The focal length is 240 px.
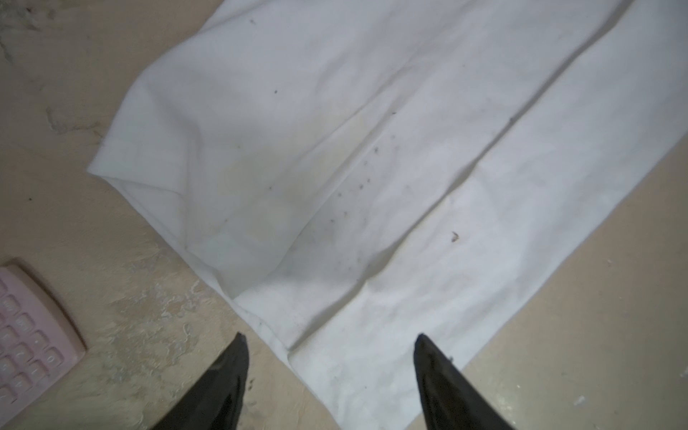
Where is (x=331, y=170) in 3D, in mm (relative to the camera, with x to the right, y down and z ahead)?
(0, -22, 155)

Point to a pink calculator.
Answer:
(29, 327)

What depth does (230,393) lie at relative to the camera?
78 mm

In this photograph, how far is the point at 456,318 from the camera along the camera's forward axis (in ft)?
0.534

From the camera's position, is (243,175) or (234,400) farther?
(243,175)

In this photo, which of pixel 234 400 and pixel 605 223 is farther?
pixel 605 223

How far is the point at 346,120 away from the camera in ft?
0.504

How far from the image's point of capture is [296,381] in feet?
0.537

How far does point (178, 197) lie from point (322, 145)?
97mm

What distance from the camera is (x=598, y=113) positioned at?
15.6cm

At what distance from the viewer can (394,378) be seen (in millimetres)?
165

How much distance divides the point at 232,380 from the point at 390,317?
0.111 metres

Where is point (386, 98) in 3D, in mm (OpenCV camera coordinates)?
(36, -65, 153)

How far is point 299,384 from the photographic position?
164 millimetres

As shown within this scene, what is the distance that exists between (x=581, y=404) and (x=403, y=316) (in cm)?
14.3

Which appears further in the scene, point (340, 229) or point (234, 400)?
point (340, 229)

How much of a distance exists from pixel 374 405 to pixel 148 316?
0.533 ft

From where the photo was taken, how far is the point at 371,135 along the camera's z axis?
0.153 metres
